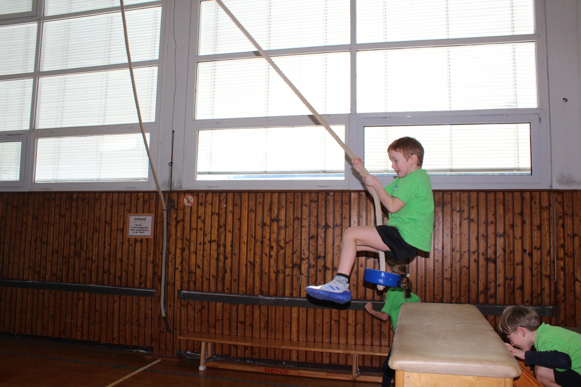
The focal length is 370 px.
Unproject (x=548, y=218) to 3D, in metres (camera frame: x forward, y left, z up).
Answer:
(3.93, -2.77, -0.27)

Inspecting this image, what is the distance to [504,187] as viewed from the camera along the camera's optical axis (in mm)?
4035

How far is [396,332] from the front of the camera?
5.89ft

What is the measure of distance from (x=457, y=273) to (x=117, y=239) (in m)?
4.32

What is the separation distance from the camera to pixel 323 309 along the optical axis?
4270mm

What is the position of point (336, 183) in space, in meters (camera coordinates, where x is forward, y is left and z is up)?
(4.40, -0.56, 0.12)

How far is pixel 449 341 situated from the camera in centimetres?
161

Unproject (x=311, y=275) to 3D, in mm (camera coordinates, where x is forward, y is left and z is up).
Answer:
(4332, -246, -975)

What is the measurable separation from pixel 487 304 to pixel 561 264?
88cm

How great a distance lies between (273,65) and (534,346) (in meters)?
2.63

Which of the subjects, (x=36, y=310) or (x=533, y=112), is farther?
(x=36, y=310)

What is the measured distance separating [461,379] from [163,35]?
527 cm

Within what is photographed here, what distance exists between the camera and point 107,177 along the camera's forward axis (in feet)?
17.1

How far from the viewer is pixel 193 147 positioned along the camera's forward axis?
4.86 metres

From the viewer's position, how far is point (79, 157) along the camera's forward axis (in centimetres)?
535

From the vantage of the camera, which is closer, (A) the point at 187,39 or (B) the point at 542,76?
(B) the point at 542,76

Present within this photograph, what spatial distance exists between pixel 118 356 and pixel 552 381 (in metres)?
4.56

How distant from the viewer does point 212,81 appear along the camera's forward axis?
4957mm

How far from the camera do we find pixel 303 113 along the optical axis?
462 cm

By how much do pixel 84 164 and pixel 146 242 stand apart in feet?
5.25

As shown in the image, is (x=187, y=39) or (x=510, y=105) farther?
(x=187, y=39)
